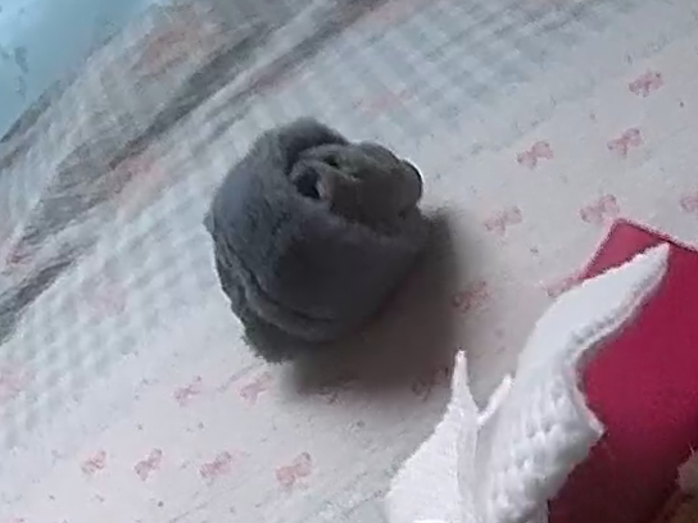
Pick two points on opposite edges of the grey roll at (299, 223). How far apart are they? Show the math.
True size ≈ 8.0 cm
Edges: (233, 164), (389, 303)
Size in the image = √((389 − 233)² + (303 − 164)²) = 209 px
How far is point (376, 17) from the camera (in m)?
0.428
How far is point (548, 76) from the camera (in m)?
0.343
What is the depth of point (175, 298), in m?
0.357
